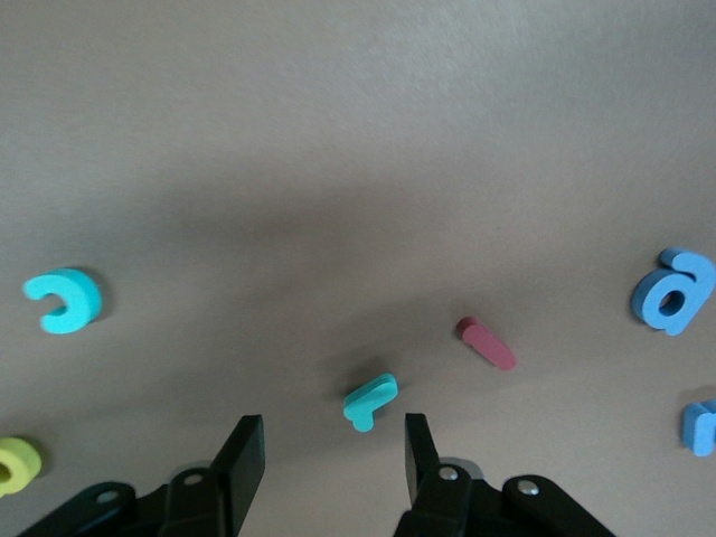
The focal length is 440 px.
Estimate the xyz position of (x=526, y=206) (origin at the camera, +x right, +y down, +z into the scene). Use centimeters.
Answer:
(6.5, -2.6, 17.1)

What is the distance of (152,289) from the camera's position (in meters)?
0.174

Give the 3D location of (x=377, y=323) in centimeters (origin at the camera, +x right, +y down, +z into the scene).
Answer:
(0.7, 2.1, 18.3)

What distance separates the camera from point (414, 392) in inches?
7.66

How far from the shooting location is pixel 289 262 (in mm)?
173

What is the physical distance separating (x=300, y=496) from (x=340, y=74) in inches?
7.45

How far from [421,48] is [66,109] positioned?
5.02 inches

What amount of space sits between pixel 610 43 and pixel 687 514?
0.767ft

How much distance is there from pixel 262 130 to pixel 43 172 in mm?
83

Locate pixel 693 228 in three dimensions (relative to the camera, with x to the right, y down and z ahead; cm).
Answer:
(13.6, -1.8, 17.6)

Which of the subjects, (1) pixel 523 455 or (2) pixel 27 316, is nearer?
(2) pixel 27 316

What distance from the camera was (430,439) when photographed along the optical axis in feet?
0.451

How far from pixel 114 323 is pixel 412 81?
0.499 feet

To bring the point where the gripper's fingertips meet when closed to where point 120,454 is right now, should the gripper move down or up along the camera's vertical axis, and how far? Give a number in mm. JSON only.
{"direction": "down", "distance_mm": 21}

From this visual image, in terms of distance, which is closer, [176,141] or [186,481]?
[186,481]

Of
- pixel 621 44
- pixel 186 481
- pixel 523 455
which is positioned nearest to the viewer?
pixel 186 481

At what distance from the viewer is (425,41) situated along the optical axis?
15.1 cm

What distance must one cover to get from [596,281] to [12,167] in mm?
232

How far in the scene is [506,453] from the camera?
8.16 inches

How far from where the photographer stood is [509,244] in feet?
0.574

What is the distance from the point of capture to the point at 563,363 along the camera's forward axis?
0.193 meters

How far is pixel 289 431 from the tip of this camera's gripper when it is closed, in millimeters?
42

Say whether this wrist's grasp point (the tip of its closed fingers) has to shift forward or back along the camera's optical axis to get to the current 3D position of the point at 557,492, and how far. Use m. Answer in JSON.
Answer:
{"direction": "back", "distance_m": 0.060}

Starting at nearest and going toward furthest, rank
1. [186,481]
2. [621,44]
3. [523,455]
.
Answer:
[186,481]
[621,44]
[523,455]

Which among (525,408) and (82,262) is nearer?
(82,262)

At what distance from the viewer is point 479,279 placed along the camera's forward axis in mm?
179

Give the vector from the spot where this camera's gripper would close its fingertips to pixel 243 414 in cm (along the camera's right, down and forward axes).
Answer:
(-4.3, 0.1, 3.0)
